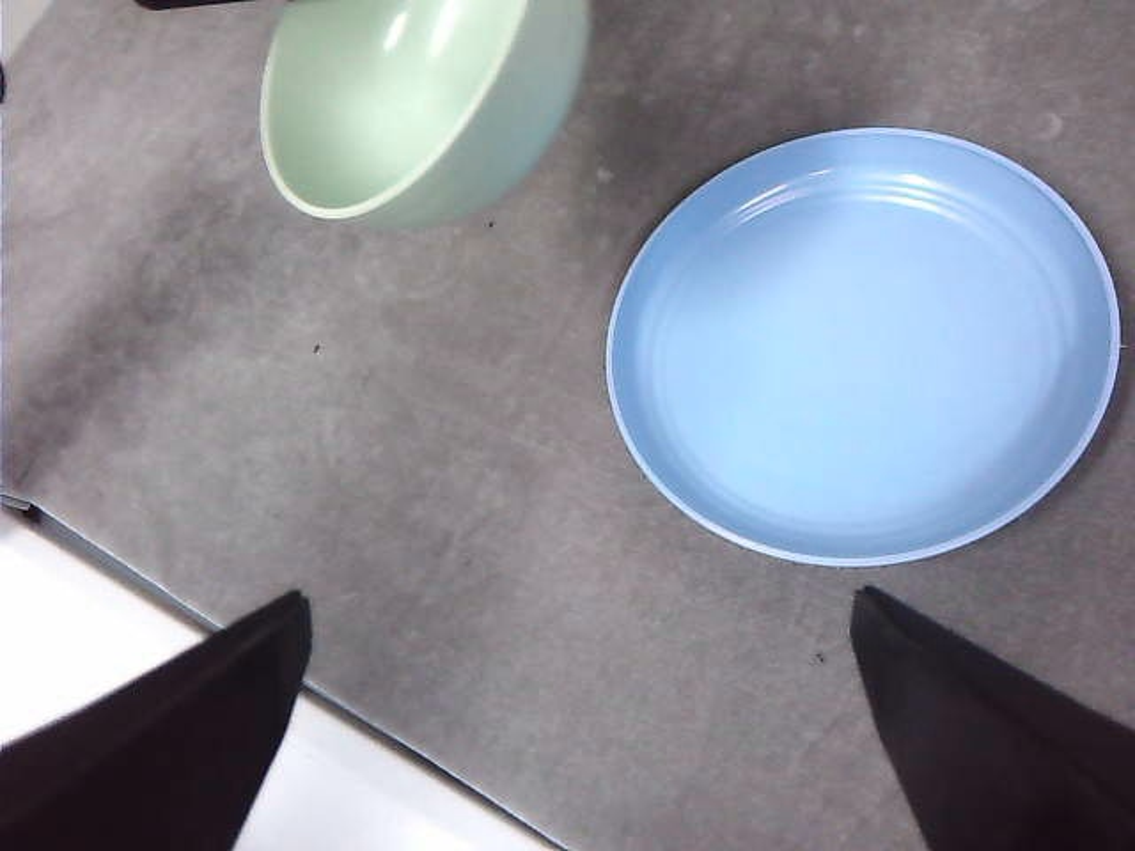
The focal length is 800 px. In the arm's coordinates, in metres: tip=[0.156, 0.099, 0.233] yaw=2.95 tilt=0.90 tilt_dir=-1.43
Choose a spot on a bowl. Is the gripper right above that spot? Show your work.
Bowl: at (417, 107)
Going straight down, the gripper lands at: (791, 739)
Error right in the image ≈ -0.107 m
Error up in the image ≈ 0.234 m
Image right, in the arm's axes = (cos(yaw), sin(yaw)) = (cos(2.95), sin(2.95)) = (-0.982, 0.190)
Image up, in the arm's axes = (-sin(yaw), cos(yaw)) = (-0.190, -0.982)
Move = error right × image right + error up × image up = -0.107 × (-0.982, 0.190) + 0.234 × (-0.190, -0.982) = (0.061, -0.250) m
Goal = tip + move = (0.156, 0.099) + (0.061, -0.250) = (0.217, -0.151) m
Distance to move = √(0.061² + (-0.250)²) = 0.257 m
Lined up (within 0.02 m)? 0.257 ≥ 0.02, so no
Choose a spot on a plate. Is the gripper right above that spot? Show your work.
Plate: at (869, 346)
Going straight down, the gripper lands at: (791, 739)
Error right in the image ≈ 0.051 m
Error up in the image ≈ 0.156 m
Image right, in the arm's axes = (cos(yaw), sin(yaw)) = (cos(2.95), sin(2.95)) = (-0.982, 0.190)
Image up, in the arm's axes = (-sin(yaw), cos(yaw)) = (-0.190, -0.982)
Move = error right × image right + error up × image up = 0.051 × (-0.982, 0.190) + 0.156 × (-0.190, -0.982) = (-0.080, -0.144) m
Goal = tip + move = (0.156, 0.099) + (-0.080, -0.144) = (0.076, -0.045) m
Distance to move = √((-0.080)² + (-0.144)²) = 0.165 m
Lined up (within 0.02 m)? 0.165 ≥ 0.02, so no
